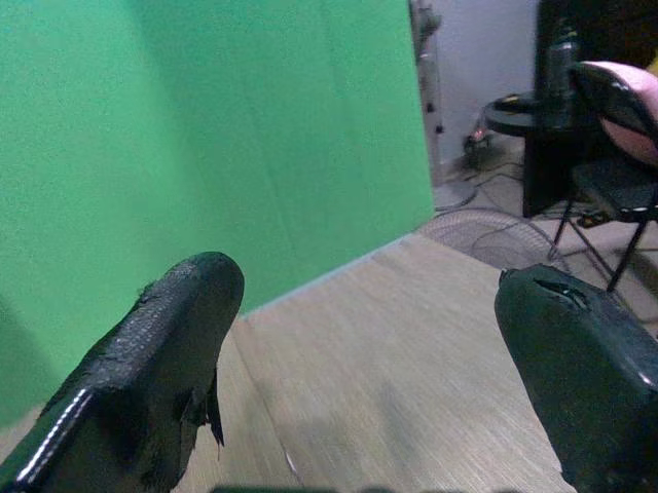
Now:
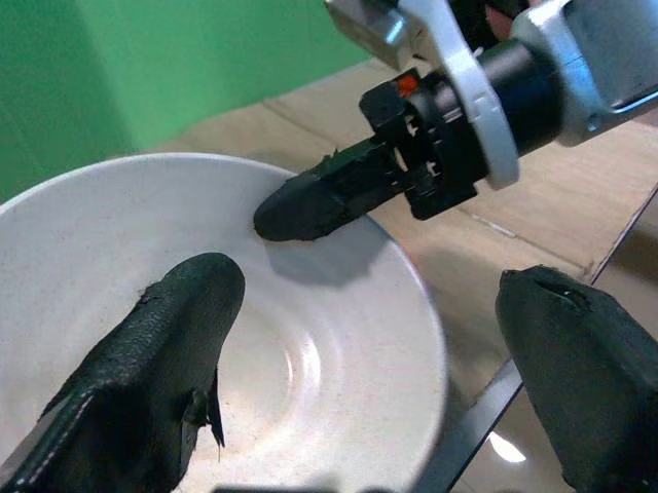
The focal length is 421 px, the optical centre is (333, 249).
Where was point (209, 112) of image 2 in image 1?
hidden
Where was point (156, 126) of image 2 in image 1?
hidden
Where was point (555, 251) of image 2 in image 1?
out of view
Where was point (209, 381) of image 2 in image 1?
on the gripper
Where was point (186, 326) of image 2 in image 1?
on the gripper
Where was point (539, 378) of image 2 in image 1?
on the gripper
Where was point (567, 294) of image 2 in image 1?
on the gripper
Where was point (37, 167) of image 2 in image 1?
out of view
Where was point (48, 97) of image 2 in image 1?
out of view
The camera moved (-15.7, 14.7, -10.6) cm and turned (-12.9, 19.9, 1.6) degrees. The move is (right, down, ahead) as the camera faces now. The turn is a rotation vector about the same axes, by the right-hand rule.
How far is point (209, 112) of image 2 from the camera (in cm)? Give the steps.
Same point in image 1: hidden, so can't triangulate
Depth ≈ 40.5 cm
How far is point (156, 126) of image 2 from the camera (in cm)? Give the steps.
Same point in image 1: hidden, so can't triangulate
Depth ≈ 37.4 cm
